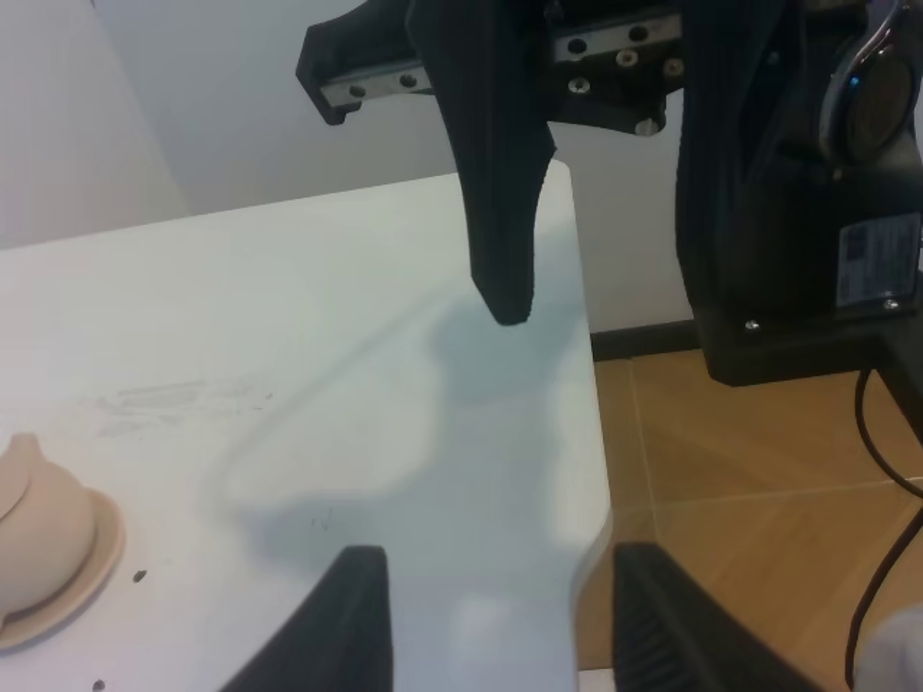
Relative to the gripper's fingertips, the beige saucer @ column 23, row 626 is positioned 21 cm left, 20 cm down and 22 cm forward.
